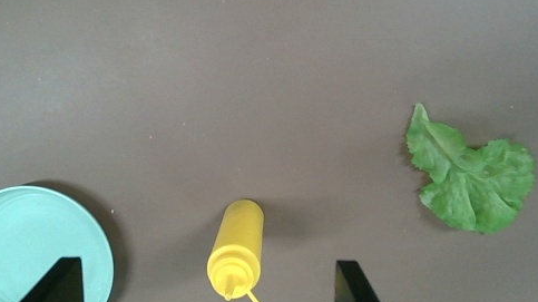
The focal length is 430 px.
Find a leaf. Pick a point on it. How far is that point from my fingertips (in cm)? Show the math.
Where the fingertips would meet: at (212, 270), depth ≈ 16.4 cm
Leaf: at (479, 188), depth ≈ 48.2 cm
Ahead = object depth − fingertip depth = 48.2 − 16.4 = 31.8 cm
Right of the fingertips ≈ 27.9 cm
Down from the fingertips ≈ 2.5 cm
Total distance = √(ahead² + right² + down²) = √(31.8² + 27.9² + 2.5²) = 42.4 cm
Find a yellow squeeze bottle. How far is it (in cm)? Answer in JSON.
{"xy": [234, 261], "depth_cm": 37.0}
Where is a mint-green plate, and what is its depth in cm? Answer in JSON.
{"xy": [13, 234], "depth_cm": 53.4}
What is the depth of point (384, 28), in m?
0.475
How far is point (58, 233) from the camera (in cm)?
52.9
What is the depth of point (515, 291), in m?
0.504
